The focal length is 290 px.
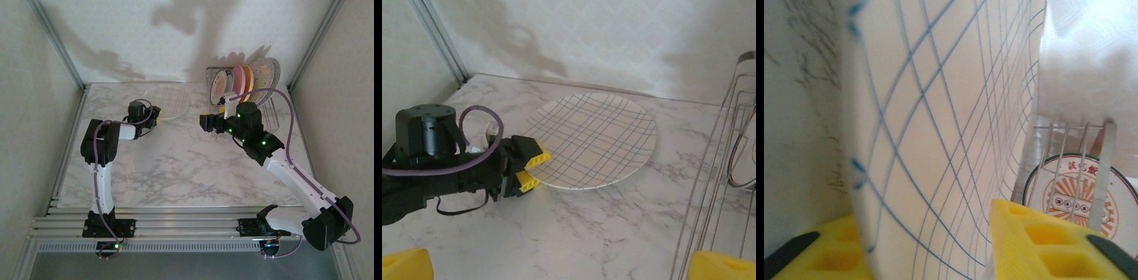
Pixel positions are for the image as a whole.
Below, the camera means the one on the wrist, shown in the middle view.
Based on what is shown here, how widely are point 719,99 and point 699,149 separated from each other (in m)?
0.115

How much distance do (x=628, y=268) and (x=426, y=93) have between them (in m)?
0.698

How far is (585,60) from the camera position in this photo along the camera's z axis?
0.615 metres

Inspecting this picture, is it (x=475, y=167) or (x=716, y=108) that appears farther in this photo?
(x=716, y=108)

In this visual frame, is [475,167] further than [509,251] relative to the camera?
No

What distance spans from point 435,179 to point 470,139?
0.926ft

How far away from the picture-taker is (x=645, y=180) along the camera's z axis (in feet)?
1.512

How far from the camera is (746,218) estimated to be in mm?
385

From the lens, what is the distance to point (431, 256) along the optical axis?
444 mm

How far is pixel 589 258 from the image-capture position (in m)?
0.391

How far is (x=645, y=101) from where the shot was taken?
590 millimetres

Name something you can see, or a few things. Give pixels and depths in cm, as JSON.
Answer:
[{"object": "grid-lined plate", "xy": [592, 140], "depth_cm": 52.6}]

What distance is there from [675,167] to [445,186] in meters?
0.341

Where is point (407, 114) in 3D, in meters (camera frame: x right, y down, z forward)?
(-0.191, -0.031, 0.341)

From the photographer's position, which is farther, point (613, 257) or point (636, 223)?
point (636, 223)

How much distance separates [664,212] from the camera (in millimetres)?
416

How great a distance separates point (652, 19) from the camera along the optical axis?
48.4 centimetres

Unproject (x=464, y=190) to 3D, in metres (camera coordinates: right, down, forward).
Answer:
(-0.145, 0.069, 0.397)
